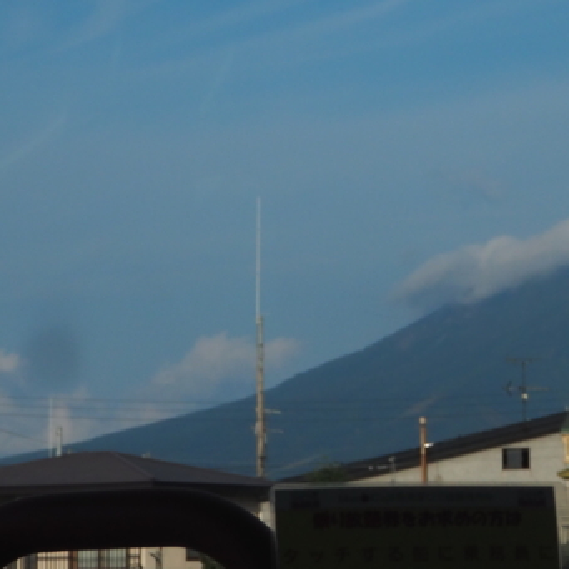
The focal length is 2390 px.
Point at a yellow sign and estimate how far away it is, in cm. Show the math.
Location: (415, 554)
Edge pixels: (278, 554), (558, 551)
Apparent size = √((558 − 278)² + (554 − 551)²) = 280 px
Physical size ≈ 27.5 cm
Distance from the camera = focal length × physical size ÷ apparent size = 2390 × 27.5 ÷ 280 = 234.7 cm
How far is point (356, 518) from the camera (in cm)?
234.5
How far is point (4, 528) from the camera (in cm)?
238.8
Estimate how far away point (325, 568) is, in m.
2.335
